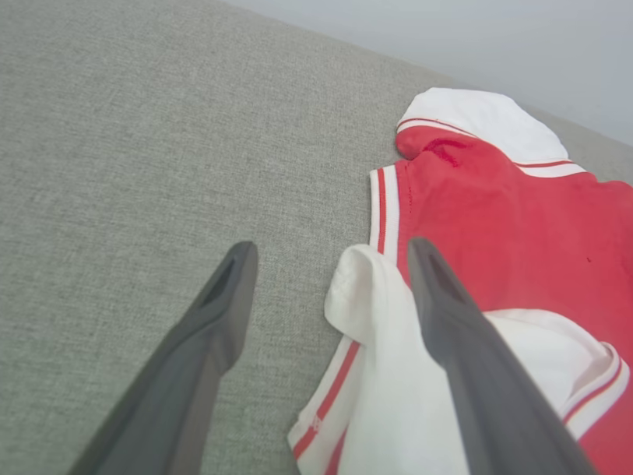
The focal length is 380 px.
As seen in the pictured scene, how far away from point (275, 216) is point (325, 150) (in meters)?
0.064

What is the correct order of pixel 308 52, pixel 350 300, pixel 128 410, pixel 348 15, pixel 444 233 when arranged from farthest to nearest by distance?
pixel 348 15 → pixel 308 52 → pixel 444 233 → pixel 350 300 → pixel 128 410

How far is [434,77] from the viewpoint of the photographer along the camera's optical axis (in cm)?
36.2

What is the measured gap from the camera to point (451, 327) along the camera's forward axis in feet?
0.246

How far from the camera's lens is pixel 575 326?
17.5 cm

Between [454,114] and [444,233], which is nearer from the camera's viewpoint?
[444,233]

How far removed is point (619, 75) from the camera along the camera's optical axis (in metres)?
0.501

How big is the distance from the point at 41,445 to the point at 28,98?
0.564ft

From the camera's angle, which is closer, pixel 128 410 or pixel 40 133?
pixel 128 410

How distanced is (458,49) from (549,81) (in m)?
0.149

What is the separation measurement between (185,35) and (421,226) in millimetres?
221

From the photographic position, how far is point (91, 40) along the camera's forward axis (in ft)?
0.813

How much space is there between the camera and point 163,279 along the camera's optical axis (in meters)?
0.167

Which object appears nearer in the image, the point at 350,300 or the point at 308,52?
the point at 350,300

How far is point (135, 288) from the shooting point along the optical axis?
0.531ft

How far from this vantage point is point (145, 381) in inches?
2.70

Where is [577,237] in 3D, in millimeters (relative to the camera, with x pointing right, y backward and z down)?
(178, -246, 0)

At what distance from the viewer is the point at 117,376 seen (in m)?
0.144

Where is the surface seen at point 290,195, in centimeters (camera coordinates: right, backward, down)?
(-1.4, -20.9, -2.3)

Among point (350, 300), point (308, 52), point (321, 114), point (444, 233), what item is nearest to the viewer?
point (350, 300)

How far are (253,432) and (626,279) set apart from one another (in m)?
0.251

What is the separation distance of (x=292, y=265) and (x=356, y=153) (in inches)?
3.78

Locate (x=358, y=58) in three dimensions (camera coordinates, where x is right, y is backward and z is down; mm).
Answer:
(38, -340, -163)
